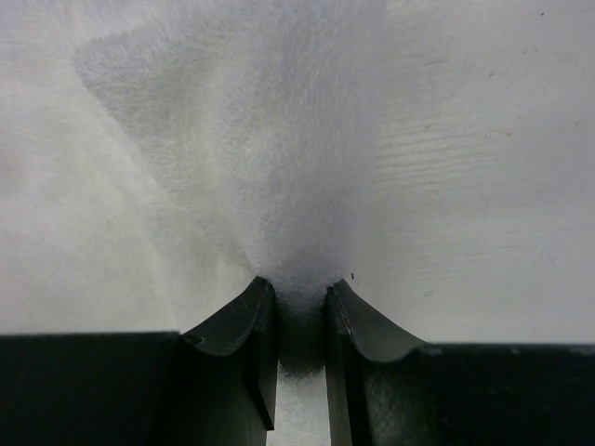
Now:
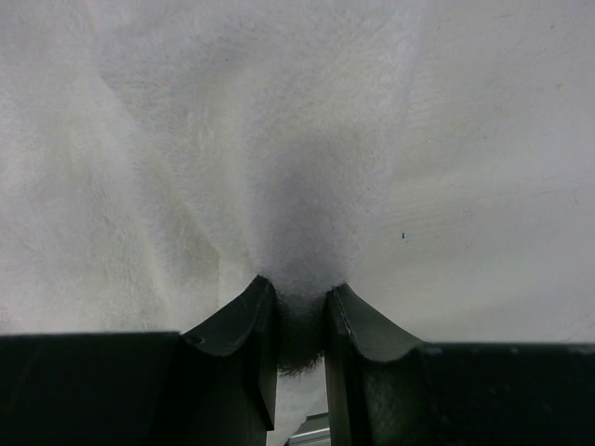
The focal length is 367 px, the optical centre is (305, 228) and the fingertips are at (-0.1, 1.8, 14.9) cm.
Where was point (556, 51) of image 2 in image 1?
[500, 98]
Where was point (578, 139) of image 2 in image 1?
[541, 191]
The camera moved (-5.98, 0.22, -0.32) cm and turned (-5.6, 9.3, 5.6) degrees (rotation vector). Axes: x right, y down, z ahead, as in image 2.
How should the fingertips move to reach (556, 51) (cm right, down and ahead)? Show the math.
Match in image 1: (500, 98)
Lens distortion: small
Corrected for the turn = (500, 98) rotated by (5.6, -9.3, -5.6) degrees = (421, 51)
Parallax in x = 421 - 556 = -135 px
Pixels from centre = 421 - 305 = 116 px
Depth = (focal length * move right - pixels from centre * move ahead) / parallax = (367 * (-5.98) - 116 * (-0.32)) / (-135) = (-2194.66 - (-37.12)) / (-135) = -2157.54 / (-135) = 16.0 cm
Right of the camera ~ 11.2 cm
Down from the camera ~ -7.8 cm
From the fingertips = (right, down, depth) - fingertips = (11.2, -7.8, 16.0) - (-0.1, 1.8, 14.9) = (11.3, -9.6, 1.1) cm
Would the fingertips close on that exact spot? no
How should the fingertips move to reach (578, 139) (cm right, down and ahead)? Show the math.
Match in image 1: (541, 191)
Lens distortion: small
Corrected for the turn = (541, 191) rotated by (5.6, -9.3, -5.6) degrees = (461, 140)
Parallax in x = 461 - 578 = -117 px
Pixels from centre = 461 - 305 = 156 px
Depth = (focal length * move right - pixels from centre * move ahead) / parallax = (367 * (-5.98) - 156 * (-0.32)) / (-117) = (-2194.66 - (-49.92)) / (-117) = -2144.74 / (-117) = 18.3 cm
Right of the camera ~ 13.9 cm
Down from the camera ~ -4.5 cm
From the fingertips = (right, down, depth) - fingertips = (13.9, -4.5, 18.3) - (-0.1, 1.8, 14.9) = (14.0, -6.3, 3.4) cm
Would the fingertips close on that exact spot? no
